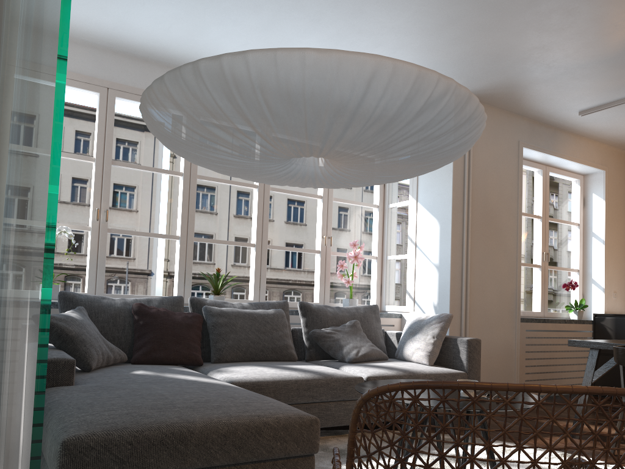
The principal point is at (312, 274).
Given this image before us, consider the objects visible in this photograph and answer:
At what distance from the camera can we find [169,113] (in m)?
2.00

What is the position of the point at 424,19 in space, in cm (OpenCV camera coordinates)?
(75, -171, 361)

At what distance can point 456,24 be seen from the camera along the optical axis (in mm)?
3661

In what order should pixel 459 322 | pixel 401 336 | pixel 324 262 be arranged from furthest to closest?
pixel 324 262
pixel 459 322
pixel 401 336

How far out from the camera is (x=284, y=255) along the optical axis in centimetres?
5430

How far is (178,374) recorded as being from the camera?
118 inches

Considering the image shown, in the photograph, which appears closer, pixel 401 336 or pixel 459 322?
pixel 401 336

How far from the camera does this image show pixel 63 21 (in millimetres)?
498

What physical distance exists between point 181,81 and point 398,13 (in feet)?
7.39

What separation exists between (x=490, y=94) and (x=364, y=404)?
443cm

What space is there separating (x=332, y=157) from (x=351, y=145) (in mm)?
174

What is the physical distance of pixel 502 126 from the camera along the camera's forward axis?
5.18m

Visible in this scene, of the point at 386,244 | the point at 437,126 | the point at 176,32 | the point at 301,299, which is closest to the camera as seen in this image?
the point at 437,126

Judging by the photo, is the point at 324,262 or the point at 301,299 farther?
the point at 301,299

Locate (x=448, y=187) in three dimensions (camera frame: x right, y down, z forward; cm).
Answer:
(122, -78, 483)

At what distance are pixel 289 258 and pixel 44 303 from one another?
53853 millimetres

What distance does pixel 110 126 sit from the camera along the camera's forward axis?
418 cm

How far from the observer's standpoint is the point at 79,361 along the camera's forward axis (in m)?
2.96

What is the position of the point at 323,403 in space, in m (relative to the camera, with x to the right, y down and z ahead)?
(0.07, 0.80, 3.35)

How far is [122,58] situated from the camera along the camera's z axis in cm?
426

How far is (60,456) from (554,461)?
2.63 m

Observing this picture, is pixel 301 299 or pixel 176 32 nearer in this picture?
pixel 176 32

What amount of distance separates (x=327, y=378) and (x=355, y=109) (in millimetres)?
1978
